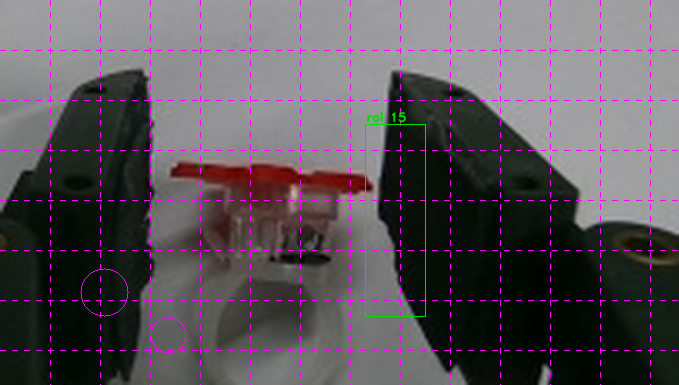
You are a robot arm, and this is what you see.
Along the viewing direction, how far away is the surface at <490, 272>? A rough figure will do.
8 centimetres.
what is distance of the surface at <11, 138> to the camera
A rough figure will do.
10 centimetres.
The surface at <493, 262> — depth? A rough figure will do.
8 centimetres.
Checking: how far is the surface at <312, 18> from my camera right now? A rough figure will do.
13 centimetres.
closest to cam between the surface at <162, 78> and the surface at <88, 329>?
The surface at <88, 329>.
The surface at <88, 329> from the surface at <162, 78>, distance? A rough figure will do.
6 centimetres.
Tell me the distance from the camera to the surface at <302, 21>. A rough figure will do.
13 centimetres.
